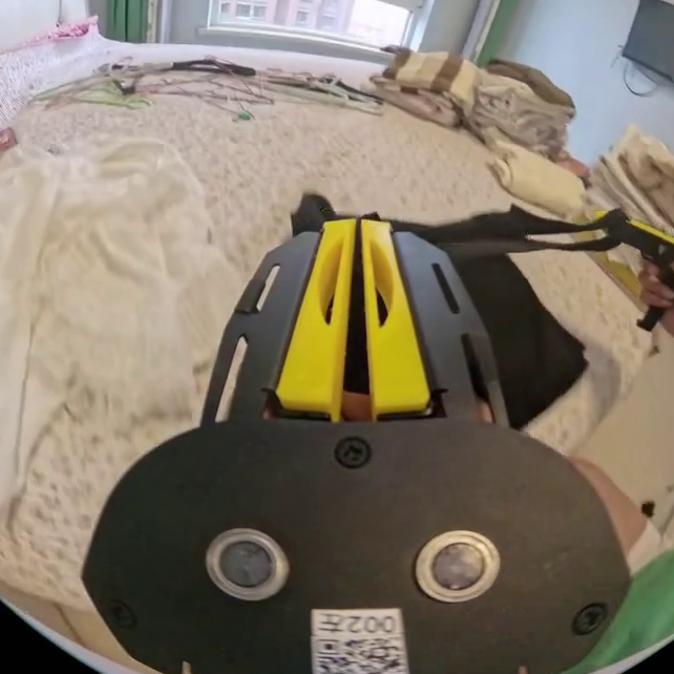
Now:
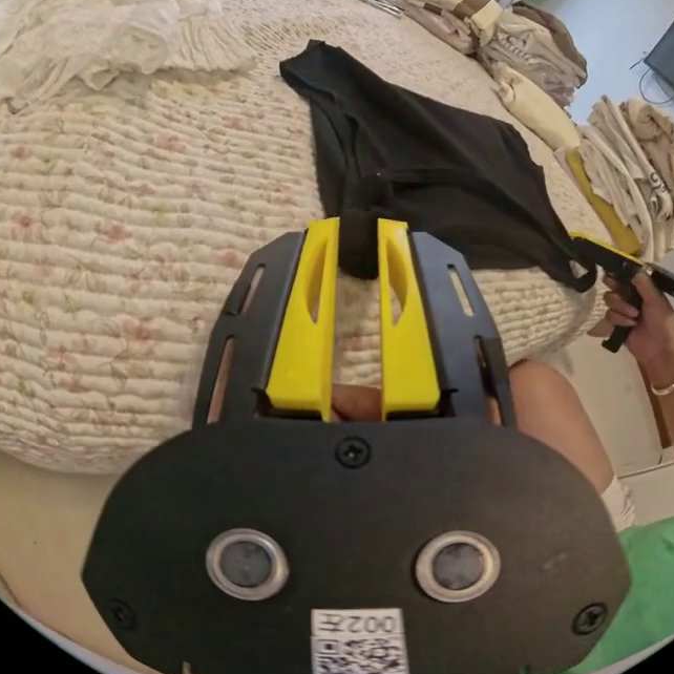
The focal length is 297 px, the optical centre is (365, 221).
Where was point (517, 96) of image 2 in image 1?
[514, 173]
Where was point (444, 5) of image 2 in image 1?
[420, 84]
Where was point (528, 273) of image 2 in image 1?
[546, 416]
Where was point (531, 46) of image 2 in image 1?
[515, 106]
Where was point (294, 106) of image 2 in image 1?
hidden
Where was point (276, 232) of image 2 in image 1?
hidden
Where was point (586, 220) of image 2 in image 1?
[604, 299]
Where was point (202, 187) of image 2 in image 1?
hidden
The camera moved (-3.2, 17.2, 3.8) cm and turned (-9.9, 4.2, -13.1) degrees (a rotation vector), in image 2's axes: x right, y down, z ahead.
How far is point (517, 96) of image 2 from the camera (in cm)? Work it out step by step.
Match in image 1: (514, 173)
Lens distortion: too large to triangulate
Estimated depth ≈ 70.4 cm
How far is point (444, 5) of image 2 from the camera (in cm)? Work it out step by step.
Match in image 1: (420, 84)
Lens distortion: too large to triangulate
Estimated depth ≈ 90.1 cm
